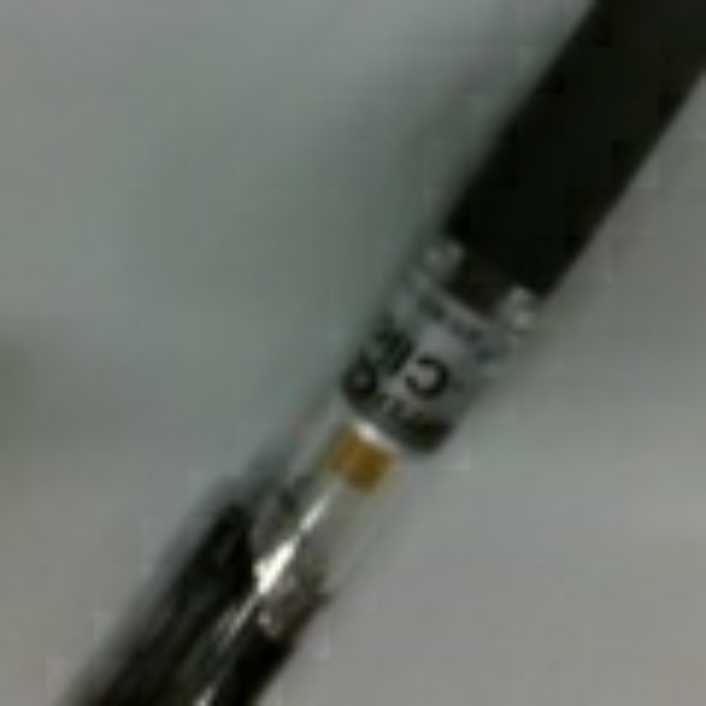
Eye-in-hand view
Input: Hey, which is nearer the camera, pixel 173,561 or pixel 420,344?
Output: The nearer one is pixel 420,344.
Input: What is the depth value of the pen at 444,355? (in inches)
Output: 3.1 inches, roughly.
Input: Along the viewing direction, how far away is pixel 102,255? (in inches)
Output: Looks like 3.5 inches.
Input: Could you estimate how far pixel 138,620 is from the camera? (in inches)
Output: The camera is 4.1 inches from pixel 138,620.
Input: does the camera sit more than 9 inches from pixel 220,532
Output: No.
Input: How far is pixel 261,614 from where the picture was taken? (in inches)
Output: I'd estimate 3.6 inches.
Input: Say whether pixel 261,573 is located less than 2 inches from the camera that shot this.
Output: No.
